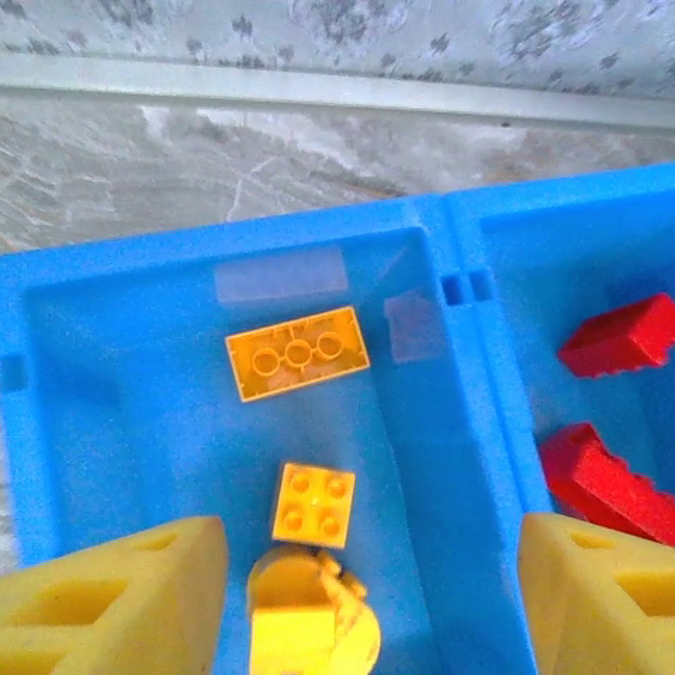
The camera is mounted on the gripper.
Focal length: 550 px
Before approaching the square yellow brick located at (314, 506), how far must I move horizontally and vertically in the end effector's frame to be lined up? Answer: Shift 0.9 inches left and 3.9 inches down.
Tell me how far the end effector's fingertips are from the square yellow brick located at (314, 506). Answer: I estimate 6.0 inches.
